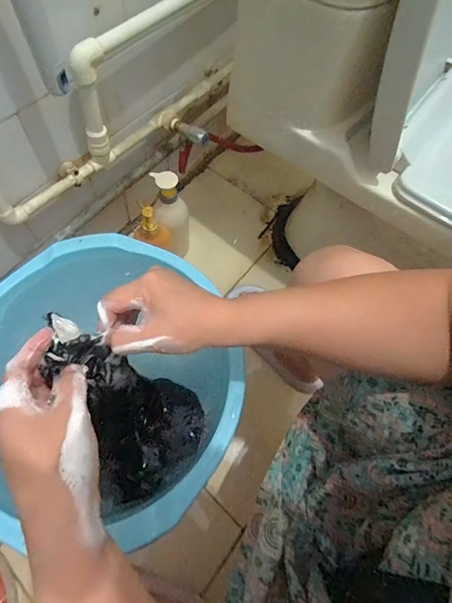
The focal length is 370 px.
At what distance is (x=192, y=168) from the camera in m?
1.048

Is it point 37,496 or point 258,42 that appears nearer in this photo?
point 37,496

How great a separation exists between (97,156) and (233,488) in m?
0.659

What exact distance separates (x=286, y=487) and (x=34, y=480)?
14.94 inches

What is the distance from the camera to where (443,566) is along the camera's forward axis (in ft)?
1.104

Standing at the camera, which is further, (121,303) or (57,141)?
(57,141)

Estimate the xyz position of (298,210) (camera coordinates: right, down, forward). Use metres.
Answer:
(0.175, -0.232, 0.904)

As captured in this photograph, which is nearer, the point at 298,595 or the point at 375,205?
the point at 298,595

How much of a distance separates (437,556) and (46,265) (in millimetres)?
503

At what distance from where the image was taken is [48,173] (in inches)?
23.82

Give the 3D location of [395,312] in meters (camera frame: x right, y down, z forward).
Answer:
(0.141, 0.004, 0.335)

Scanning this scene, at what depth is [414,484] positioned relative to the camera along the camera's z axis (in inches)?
15.88

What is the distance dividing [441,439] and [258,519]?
0.778ft

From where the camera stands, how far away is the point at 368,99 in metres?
0.523

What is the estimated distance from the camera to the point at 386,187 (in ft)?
1.766

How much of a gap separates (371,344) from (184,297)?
0.161 metres

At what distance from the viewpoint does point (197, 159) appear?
1.022 m

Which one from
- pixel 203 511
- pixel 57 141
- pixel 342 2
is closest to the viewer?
pixel 342 2

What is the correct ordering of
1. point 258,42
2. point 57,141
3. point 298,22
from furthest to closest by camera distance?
point 57,141 > point 258,42 > point 298,22

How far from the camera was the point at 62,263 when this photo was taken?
1.686 feet

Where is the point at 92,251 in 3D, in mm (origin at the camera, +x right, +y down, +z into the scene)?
(-193, -75, 514)

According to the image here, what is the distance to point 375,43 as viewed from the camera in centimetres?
43.7

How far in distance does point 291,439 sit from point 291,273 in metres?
0.465
